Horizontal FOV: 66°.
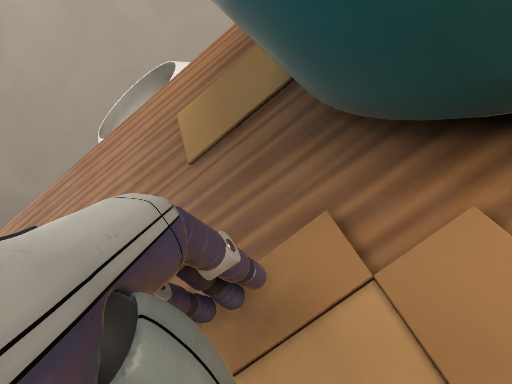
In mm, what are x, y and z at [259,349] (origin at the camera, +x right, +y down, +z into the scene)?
(2, 79, 197)

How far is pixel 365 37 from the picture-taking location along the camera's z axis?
16.6 centimetres

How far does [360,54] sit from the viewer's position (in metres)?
0.178

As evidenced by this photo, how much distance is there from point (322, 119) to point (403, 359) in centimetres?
18.7

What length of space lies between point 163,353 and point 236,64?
43.1 centimetres

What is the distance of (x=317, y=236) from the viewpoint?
0.220 m

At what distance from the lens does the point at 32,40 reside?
1.672 metres

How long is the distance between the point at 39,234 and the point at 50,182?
7.202ft

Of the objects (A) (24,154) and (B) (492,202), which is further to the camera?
(A) (24,154)

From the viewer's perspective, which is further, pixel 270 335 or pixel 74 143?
pixel 74 143

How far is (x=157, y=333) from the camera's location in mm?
78

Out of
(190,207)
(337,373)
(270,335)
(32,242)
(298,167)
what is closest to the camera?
(32,242)

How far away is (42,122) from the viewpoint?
1859mm

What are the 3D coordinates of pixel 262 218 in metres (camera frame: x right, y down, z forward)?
(0.004, 0.018, 0.268)

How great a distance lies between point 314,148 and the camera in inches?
11.08

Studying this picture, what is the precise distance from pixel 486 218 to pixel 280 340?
0.110 m

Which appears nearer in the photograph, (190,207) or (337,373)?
(337,373)

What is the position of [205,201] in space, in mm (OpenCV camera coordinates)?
(-42, 8, 327)

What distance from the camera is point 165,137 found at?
473mm

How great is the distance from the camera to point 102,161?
0.566 m

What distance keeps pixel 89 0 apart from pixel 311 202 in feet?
5.824

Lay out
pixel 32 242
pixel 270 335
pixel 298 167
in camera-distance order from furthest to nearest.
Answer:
pixel 298 167
pixel 270 335
pixel 32 242

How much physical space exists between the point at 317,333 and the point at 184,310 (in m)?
0.064
